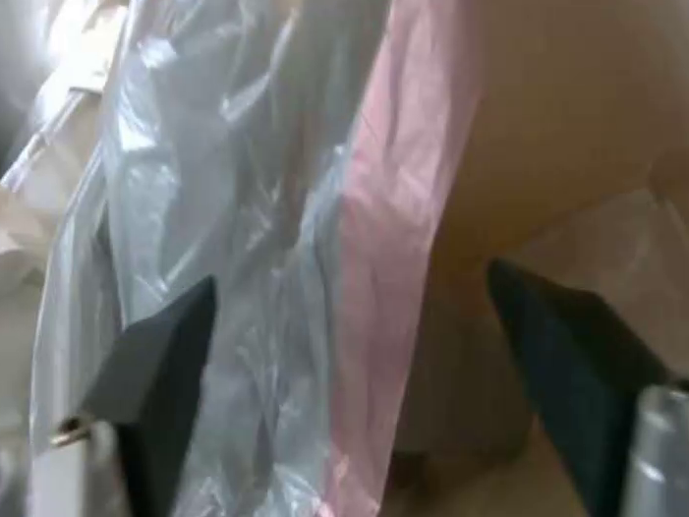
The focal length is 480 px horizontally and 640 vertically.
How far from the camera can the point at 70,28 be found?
1.868ft

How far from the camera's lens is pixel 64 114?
1.689ft

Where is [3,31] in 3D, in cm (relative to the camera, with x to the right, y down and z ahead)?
(-42.1, -21.0, 55.8)

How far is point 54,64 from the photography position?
0.566 metres

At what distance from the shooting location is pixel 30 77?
22.32 inches

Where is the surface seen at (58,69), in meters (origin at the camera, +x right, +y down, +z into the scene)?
(-0.351, -0.174, 0.561)

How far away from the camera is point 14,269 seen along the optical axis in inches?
14.03

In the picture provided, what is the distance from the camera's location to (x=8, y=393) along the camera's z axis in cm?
37.5

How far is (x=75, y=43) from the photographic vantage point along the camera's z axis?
566 mm

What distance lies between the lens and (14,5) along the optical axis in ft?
1.827

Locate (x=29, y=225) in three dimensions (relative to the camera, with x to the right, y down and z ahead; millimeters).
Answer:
(-259, -20, 375)

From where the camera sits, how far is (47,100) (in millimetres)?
554
